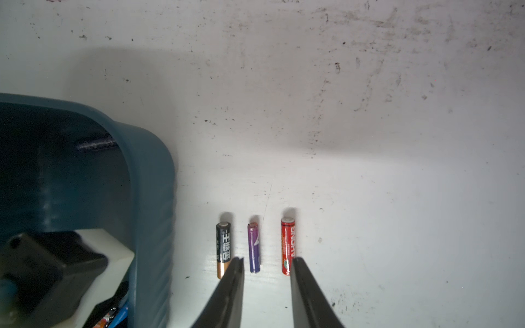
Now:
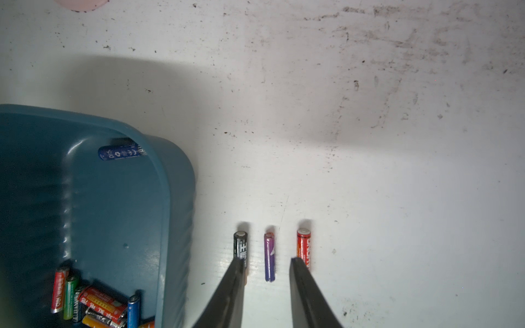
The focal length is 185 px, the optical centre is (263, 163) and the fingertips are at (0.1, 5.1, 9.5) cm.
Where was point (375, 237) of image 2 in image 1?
[361, 224]
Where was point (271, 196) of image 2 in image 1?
[254, 185]
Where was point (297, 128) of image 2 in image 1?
[279, 114]
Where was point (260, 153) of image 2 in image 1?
[242, 141]
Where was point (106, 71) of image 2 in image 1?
[83, 61]
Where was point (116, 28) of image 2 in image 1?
[92, 17]
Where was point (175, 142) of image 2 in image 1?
[153, 131]
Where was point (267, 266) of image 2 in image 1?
[251, 257]
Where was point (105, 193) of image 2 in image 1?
[83, 187]
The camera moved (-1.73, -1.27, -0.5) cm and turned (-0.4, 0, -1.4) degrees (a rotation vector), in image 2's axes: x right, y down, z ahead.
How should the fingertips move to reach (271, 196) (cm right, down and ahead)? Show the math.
Match in image 1: (254, 185)
Lens distortion: small
Corrected for the turn = (254, 185) rotated by (0.4, 0, 1.4) degrees = (253, 183)
Disparity in x = 253 − 271 = -18 px
Pixels from centre = 253 − 263 = -10 px
Depth = (focal length × move right − pixels from centre × move ahead) ÷ disparity = (185 × (-1.73) − (-10) × (-0.5)) ÷ (-18) = (-320.05 − 5) ÷ (-18) = -325.05 ÷ (-18) = 18.1 cm
Right of the camera = (x − centre x) × depth ÷ focal length = (271 − 263) × 18.1 ÷ 185 = 0.8 cm
Down from the camera = (y − centre y) × depth ÷ focal length = (196 − 163) × 18.1 ÷ 185 = 3.2 cm
Offset = (right, down, depth) − fingertips = (0.8, 3.2, 18.1) − (0.1, 5.1, 9.5) = (0.7, -1.9, 8.6) cm
If I closed now, would that point be between the fingertips? no
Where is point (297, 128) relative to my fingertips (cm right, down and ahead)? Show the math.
Match in image 1: (279, 114)
Lens distortion: small
Corrected for the turn = (279, 114) rotated by (0.4, 0, 1.4) degrees = (280, 113)
Disparity in x = 280 − 297 = -17 px
Pixels from centre = 280 − 263 = 17 px
Depth = (focal length × move right − pixels from centre × move ahead) ÷ disparity = (185 × (-1.73) − 17 × (-0.5)) ÷ (-17) = (-320.05 − (-8.5)) ÷ (-17) = -311.55 ÷ (-17) = 18.3 cm
Right of the camera ≈ 3.4 cm
Down from the camera ≈ -3.2 cm
Offset = (right, down, depth) − fingertips = (3.4, -3.2, 18.3) − (0.1, 5.1, 9.5) = (3.3, -8.3, 8.8) cm
If I closed now, would that point be between the fingertips? no
